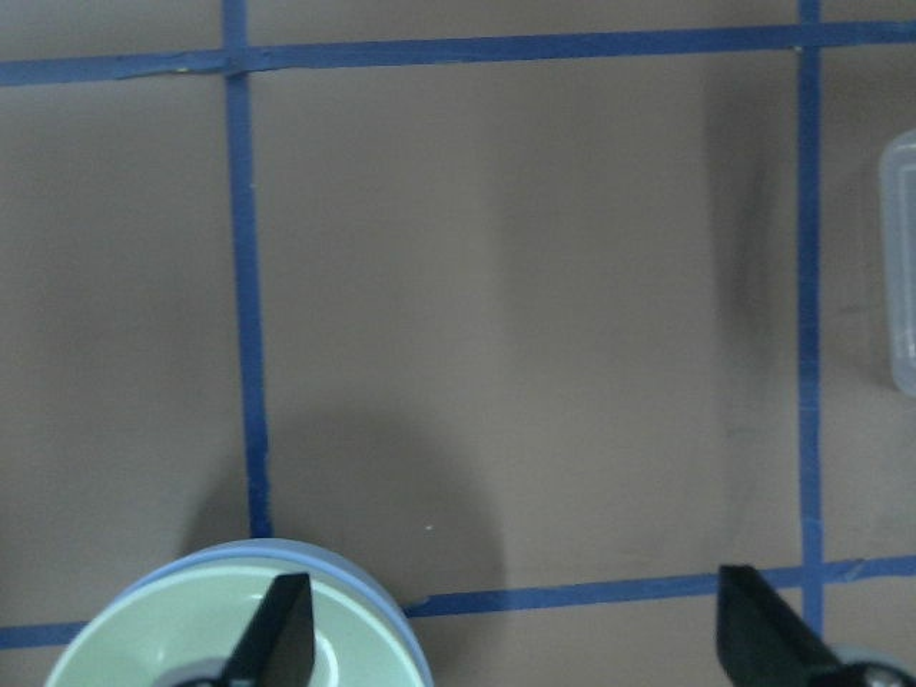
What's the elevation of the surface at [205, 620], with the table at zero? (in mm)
19 millimeters.
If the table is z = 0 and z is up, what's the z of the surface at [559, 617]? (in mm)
0 millimeters.
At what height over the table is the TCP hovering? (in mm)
134 millimeters.
